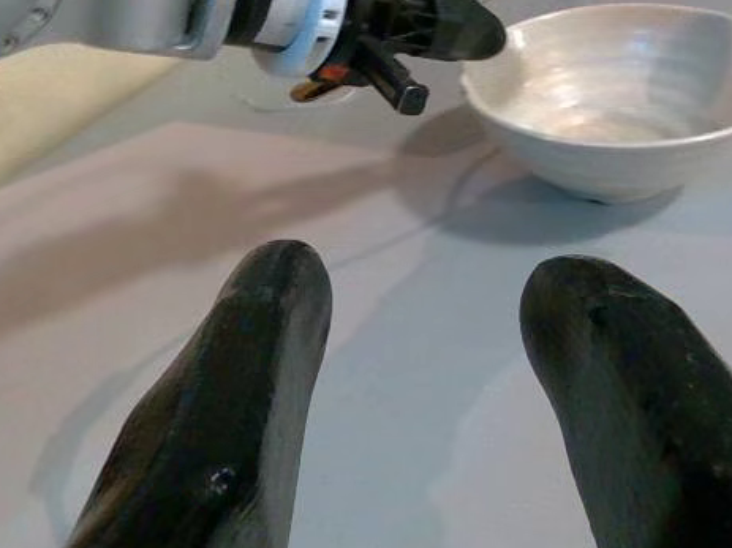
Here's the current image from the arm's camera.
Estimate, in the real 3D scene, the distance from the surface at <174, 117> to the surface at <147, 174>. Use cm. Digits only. 8.4
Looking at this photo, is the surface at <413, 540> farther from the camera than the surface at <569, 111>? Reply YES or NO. NO.
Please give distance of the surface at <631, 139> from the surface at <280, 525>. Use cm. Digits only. 31.3
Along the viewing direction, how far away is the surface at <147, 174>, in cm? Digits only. 43.5
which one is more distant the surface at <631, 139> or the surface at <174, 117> surface at <174, 117>
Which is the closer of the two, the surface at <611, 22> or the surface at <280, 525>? surface at <280, 525>
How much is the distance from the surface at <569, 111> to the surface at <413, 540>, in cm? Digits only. 24.1
